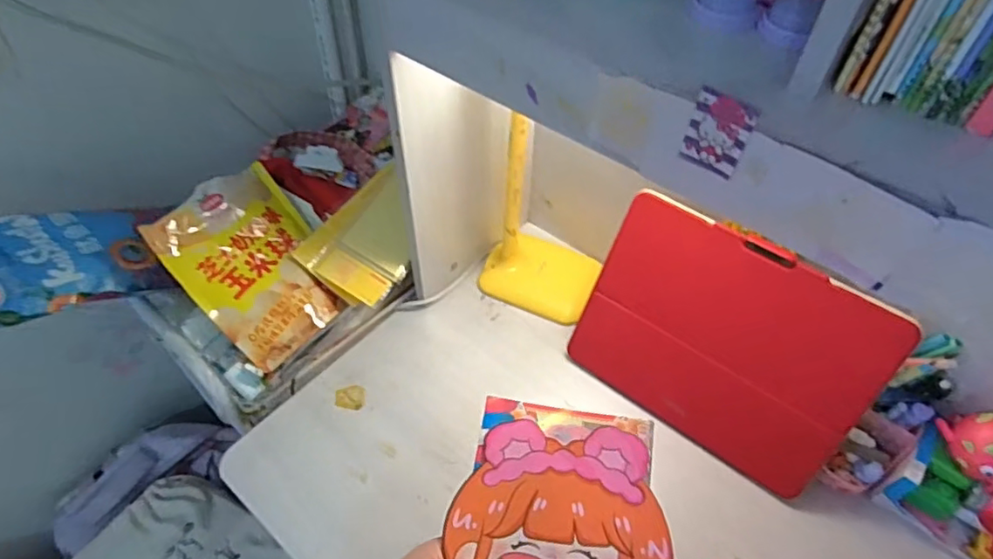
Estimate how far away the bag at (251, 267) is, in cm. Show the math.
Endpoints: (195, 189), (314, 336)
True size: about 22.3 cm
Size in pixels = sqrt((314 - 195)^2 + (336 - 189)^2) = 189 px
Focal length: about 590 px
Depth = focal length * true size / size in pixels = 590 * 22.3 / 189 = 69.6 cm
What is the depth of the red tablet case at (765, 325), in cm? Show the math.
Endpoints: (607, 254), (875, 401)
True size: about 32.1 cm
Size in pixels = sqrt((875 - 607)^2 + (401 - 254)^2) = 306 px
Depth = focal length * true size / size in pixels = 590 * 32.1 / 306 = 61.9 cm
